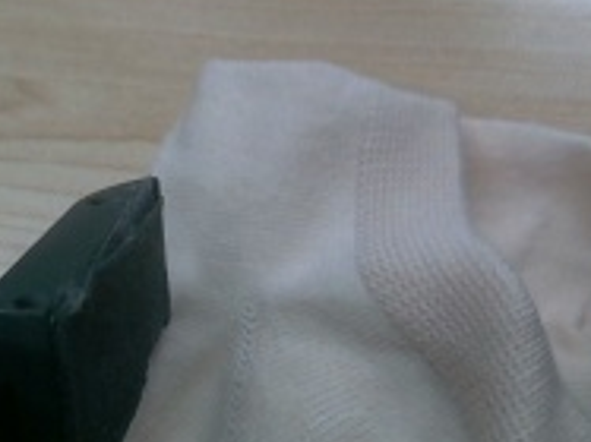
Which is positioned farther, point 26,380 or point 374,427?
point 374,427

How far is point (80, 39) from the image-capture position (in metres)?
0.157

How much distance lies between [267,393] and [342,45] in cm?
8.1

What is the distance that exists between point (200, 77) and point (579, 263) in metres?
0.079

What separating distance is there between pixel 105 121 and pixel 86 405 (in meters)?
0.083

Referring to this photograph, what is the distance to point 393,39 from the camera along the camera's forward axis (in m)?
0.140

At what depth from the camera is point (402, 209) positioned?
0.302 ft

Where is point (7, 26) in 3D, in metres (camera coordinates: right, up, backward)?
(-0.067, 0.046, -0.163)

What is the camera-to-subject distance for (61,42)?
0.517 feet

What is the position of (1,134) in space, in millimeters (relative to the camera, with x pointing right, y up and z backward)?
(-62, 19, -148)

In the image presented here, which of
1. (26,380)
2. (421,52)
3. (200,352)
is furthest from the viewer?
(421,52)

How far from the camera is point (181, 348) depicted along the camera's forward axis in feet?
0.315

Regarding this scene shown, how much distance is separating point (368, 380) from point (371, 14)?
85 millimetres

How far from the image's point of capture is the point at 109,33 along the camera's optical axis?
6.16 inches

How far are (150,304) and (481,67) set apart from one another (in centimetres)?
8.1

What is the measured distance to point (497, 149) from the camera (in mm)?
109

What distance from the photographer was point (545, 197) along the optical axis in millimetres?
102

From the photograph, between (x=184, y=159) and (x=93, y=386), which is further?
(x=184, y=159)

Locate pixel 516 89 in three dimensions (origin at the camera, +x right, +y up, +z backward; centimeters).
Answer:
(4.3, 2.5, -12.9)

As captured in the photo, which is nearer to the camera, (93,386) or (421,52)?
(93,386)

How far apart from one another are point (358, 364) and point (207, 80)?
0.194 feet

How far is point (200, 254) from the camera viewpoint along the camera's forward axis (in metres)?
0.101

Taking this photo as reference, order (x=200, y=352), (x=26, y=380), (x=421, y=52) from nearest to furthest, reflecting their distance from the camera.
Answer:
1. (x=26, y=380)
2. (x=200, y=352)
3. (x=421, y=52)
